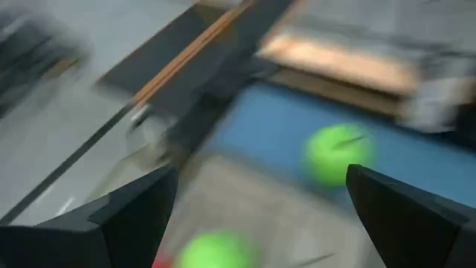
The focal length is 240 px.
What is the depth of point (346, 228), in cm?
29.8
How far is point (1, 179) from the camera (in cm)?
136.1
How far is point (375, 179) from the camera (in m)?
0.087
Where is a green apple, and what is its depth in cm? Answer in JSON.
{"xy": [338, 146], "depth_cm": 30.2}
